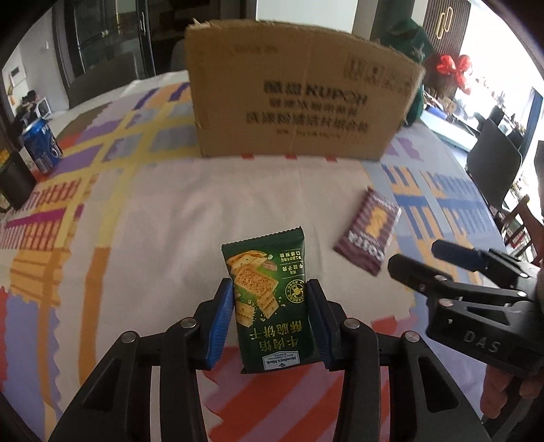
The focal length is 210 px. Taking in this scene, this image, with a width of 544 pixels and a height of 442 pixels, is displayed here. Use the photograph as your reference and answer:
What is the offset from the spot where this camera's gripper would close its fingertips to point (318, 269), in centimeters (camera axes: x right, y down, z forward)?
(4.0, -0.4, 3.2)

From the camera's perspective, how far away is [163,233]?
170 millimetres

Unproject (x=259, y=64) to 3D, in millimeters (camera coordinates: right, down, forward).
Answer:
(-8, -137, 132)

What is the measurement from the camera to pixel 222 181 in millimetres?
205

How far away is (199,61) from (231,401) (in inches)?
10.12

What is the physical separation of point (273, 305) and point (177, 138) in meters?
0.25

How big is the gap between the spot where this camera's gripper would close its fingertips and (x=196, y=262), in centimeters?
6.5

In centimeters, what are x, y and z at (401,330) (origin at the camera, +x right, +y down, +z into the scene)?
(11.2, 8.4, 13.6)

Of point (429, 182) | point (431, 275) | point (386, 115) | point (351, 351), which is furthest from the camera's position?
point (429, 182)

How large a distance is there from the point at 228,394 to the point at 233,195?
0.558 ft

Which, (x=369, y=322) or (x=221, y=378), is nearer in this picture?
(x=221, y=378)

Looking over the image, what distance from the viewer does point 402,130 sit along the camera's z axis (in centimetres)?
31.5

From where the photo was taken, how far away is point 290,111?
17.7 cm

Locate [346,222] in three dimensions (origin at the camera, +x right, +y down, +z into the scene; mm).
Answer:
(73, -8, 189)

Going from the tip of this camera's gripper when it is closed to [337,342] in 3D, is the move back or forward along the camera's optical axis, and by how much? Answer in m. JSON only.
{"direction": "back", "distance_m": 0.062}

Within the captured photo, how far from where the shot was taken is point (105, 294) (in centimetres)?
13.4

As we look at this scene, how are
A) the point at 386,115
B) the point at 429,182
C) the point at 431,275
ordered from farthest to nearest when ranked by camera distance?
the point at 429,182 → the point at 386,115 → the point at 431,275

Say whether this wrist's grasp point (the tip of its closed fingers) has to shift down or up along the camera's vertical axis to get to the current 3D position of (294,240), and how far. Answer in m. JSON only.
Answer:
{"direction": "up", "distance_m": 0.029}

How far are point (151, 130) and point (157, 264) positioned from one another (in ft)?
0.76

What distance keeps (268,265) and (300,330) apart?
4.1cm

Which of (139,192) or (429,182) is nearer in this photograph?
(139,192)

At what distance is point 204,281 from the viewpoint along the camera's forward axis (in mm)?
151

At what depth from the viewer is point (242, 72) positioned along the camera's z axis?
0.14 metres

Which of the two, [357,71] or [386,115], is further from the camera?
[386,115]

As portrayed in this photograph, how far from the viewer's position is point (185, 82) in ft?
1.28

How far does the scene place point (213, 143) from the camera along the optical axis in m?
0.20

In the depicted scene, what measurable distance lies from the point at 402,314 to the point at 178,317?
0.598 feet
